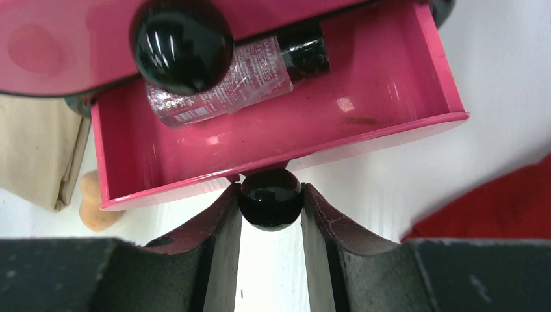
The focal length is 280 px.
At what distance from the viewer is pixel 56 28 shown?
0.311 ft

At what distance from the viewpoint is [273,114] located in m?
0.16

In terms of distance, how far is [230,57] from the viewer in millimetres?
90

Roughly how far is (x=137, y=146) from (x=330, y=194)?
13.9 centimetres

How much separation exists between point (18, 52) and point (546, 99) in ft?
0.94

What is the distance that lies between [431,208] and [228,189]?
0.15 metres

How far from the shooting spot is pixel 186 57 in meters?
0.08

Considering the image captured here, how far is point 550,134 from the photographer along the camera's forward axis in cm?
18.3

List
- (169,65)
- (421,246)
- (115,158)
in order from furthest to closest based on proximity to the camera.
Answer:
(115,158), (169,65), (421,246)

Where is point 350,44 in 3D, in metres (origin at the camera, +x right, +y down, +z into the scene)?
(0.041, -0.060, 0.149)

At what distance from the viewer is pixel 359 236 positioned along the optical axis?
0.08 meters

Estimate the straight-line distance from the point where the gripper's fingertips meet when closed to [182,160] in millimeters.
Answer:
59

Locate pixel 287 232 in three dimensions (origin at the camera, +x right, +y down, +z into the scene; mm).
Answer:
(11, 60, 223)

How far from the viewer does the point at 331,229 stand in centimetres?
8.4

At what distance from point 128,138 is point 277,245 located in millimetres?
134

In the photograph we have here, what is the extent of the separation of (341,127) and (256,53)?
0.06 m

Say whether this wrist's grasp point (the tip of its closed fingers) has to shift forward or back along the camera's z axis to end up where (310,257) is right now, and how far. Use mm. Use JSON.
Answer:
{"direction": "back", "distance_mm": 36}

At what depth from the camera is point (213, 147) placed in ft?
0.55

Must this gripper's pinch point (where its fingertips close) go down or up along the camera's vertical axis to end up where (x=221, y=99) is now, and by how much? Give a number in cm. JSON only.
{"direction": "up", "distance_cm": 4.5}

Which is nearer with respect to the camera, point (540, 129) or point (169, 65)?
point (169, 65)

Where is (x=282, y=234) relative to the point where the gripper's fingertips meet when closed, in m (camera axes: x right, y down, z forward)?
(0.009, 0.045, 0.074)

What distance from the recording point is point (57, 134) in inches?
10.42

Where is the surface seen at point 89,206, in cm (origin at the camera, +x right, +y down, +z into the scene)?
(-15.5, 4.2, 23.5)

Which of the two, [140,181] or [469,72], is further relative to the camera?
[469,72]

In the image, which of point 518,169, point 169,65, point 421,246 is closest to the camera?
point 421,246

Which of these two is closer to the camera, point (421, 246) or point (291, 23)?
point (421, 246)

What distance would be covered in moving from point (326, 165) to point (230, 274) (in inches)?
5.29
